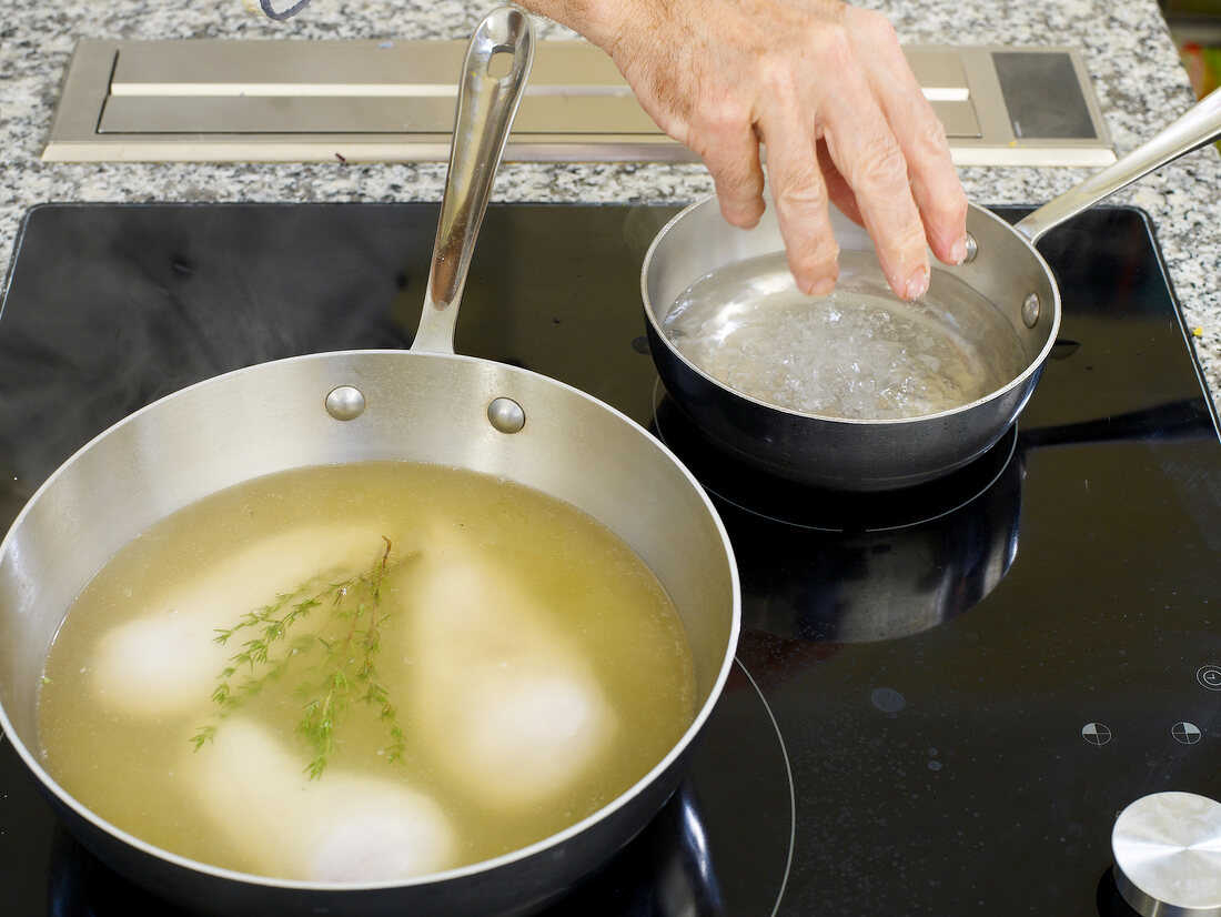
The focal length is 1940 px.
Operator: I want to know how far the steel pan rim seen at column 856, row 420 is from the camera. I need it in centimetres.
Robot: 74.8
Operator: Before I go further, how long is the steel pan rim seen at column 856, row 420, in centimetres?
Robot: 16.0
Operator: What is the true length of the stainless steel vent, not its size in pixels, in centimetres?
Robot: 52.9
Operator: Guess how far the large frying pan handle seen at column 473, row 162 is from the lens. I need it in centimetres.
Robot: 78.4
